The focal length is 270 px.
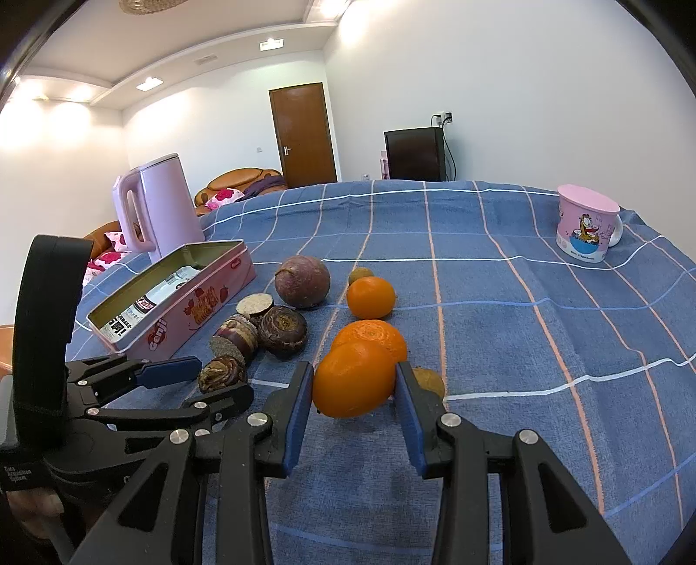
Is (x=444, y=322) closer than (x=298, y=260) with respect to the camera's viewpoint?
Yes

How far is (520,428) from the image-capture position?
4.47 inches

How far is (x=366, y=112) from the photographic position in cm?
241.7

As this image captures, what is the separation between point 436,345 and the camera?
180 millimetres

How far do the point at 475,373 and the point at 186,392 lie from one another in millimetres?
206

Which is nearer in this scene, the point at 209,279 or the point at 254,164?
the point at 209,279

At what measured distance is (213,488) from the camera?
0.106 meters

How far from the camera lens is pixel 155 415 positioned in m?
0.093

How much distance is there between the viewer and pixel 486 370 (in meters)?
0.153

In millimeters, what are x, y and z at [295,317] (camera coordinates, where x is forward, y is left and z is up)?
(199, 42, -14)

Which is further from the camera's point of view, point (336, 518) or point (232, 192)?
point (232, 192)

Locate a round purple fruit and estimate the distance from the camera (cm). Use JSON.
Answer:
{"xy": [302, 281], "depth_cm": 22.0}

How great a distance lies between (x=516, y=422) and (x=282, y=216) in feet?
1.508

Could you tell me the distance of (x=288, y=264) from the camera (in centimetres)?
22.5

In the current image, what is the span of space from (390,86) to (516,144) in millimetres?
1465

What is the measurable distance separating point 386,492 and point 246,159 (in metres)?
4.464

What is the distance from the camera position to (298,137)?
3.661 metres

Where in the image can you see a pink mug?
[585,230]

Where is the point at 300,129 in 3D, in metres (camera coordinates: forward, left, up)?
(3.610, 0.805, 2.717)
